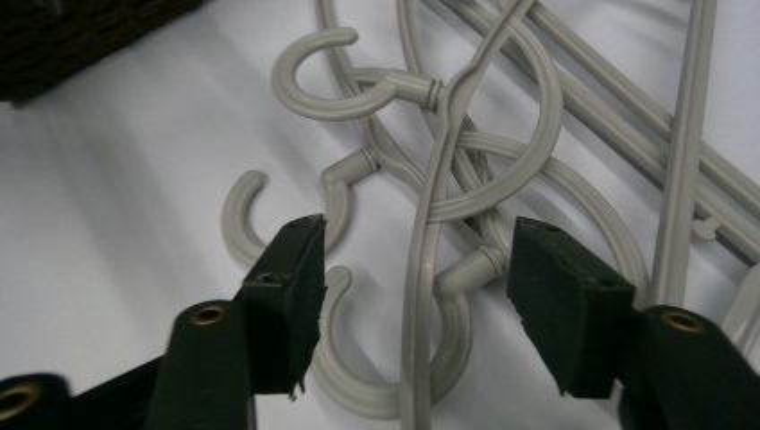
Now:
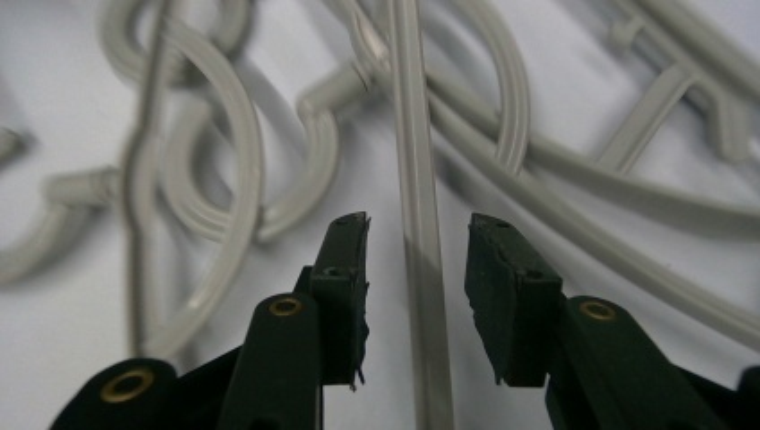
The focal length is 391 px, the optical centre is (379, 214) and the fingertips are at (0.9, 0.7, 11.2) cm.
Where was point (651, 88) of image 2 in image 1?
[746, 278]
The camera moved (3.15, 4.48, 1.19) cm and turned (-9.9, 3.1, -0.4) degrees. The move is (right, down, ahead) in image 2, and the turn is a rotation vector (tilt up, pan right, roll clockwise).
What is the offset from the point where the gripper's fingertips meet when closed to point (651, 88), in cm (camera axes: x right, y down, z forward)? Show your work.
Match in image 1: (746, 278)
Lens distortion: small
Corrected for the turn = (746, 278) rotated by (9.9, -3.1, 0.4) degrees = (704, 211)
Disparity in y = 211 - 88 = 123 px
Pixels from centre = 211 - 214 = -3 px
Depth = (focal length * move down - pixels from centre * move ahead) / disparity = (391 * 4.48 - (-3) * 1.19) / 123 = (1751.68 - (-3.57)) / 123 = 1755.25 / 123 = 14.3 cm
Right of the camera = (x - centre x) * depth / focal length = (651 - 379) * 14.3 / 391 = 9.9 cm
Down from the camera = (y - centre y) * depth / focal length = (88 - 214) * 14.3 / 391 = -4.6 cm
Offset = (right, down, depth) - fingertips = (9.9, -4.6, 14.3) - (0.9, 0.7, 11.2) = (9.0, -5.3, 3.1) cm
Between the fingers? no
